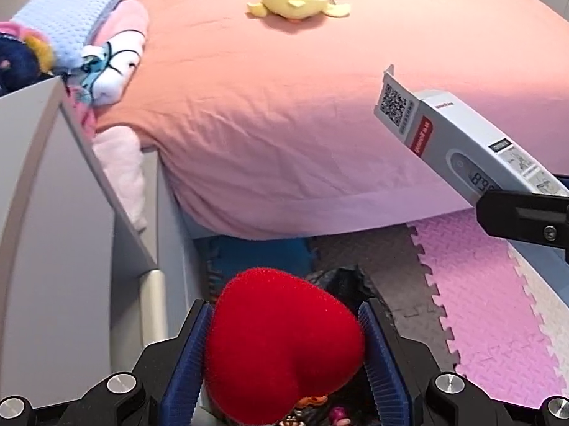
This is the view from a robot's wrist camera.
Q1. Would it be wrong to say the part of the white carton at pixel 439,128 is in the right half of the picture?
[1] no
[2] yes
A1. [1]

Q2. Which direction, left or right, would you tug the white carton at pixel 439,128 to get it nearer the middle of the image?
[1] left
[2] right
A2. [1]

